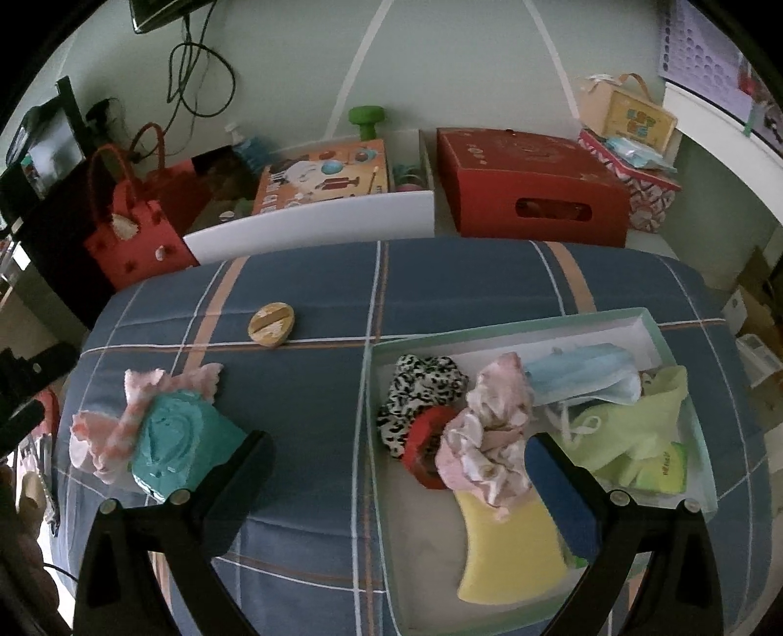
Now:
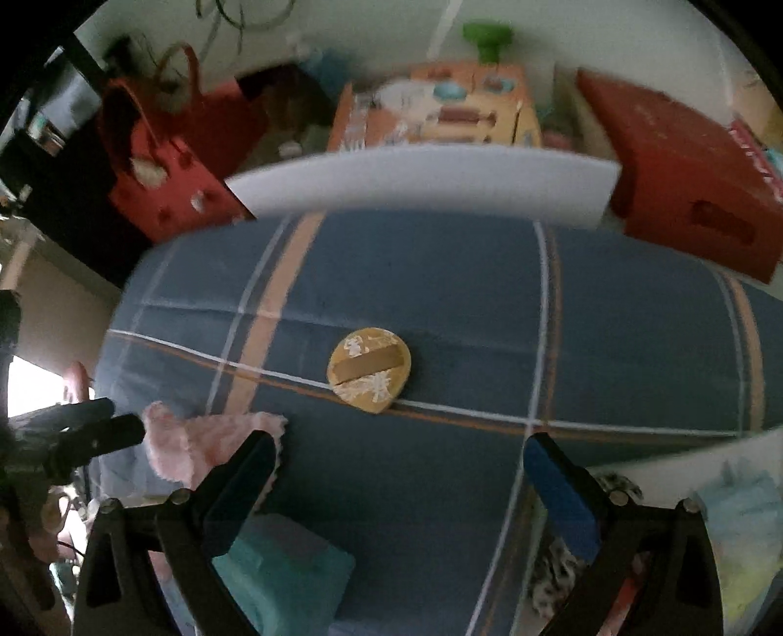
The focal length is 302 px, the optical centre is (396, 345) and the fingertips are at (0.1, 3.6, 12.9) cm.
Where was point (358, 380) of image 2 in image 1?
[264, 328]
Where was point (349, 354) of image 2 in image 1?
[259, 316]
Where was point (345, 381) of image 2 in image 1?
[257, 330]
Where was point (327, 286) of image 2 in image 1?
[248, 293]
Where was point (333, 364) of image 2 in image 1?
[251, 324]
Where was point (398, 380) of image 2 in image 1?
[286, 324]
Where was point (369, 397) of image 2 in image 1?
[270, 335]
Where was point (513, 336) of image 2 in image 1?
[357, 298]
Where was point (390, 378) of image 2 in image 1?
[282, 324]
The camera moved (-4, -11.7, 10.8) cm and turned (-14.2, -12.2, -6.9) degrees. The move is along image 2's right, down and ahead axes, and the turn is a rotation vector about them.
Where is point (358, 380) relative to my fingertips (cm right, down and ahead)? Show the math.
Same point in image 1: (264, 328)
Lens distortion: small
Without the rotation = (264, 328) rotated by (14.2, 12.2, 6.9) degrees = (338, 242)
Shift in y = 242 - 380 = -138 px
Pixels from centre = 242 - 345 = -103 px
Depth = (focal length * move down - pixels from centre * move ahead) / shift = (302 * (-11.7) - (-103) * 10.8) / (-138) = (-3533.4 - (-1112.4)) / (-138) = -2421 / (-138) = 17.5 cm
Right of the camera = (x - centre x) * depth / focal length = (358 - 396) * 17.5 / 302 = -2.2 cm
Down from the camera = (y - centre y) * depth / focal length = (380 - 345) * 17.5 / 302 = 2.0 cm
From the fingertips = (right, down, depth) - fingertips = (-2.2, 2.0, 17.5) - (0.1, 3.6, 12.9) = (-2.3, -1.6, 4.6) cm
Would closing now pinch that exact spot? no
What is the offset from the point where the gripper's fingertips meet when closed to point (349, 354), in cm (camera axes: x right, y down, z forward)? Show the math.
Same point in image 1: (259, 316)
Lens distortion: small
Without the rotation = (259, 316) rotated by (14.2, 12.2, 6.9) degrees = (334, 229)
Shift in y = 229 - 354 = -125 px
Pixels from centre = 229 - 345 = -116 px
Depth = (focal length * move down - pixels from centre * move ahead) / shift = (302 * (-11.7) - (-116) * 10.8) / (-125) = (-3533.4 - (-1252.8)) / (-125) = -2280.6 / (-125) = 18.2 cm
Right of the camera = (x - centre x) * depth / focal length = (349 - 396) * 18.2 / 302 = -2.8 cm
Down from the camera = (y - centre y) * depth / focal length = (354 - 345) * 18.2 / 302 = 0.5 cm
From the fingertips = (right, down, depth) - fingertips = (-2.8, 0.5, 18.2) - (0.1, 3.6, 12.9) = (-2.9, -3.1, 5.3) cm
Would closing now pinch that exact spot? no
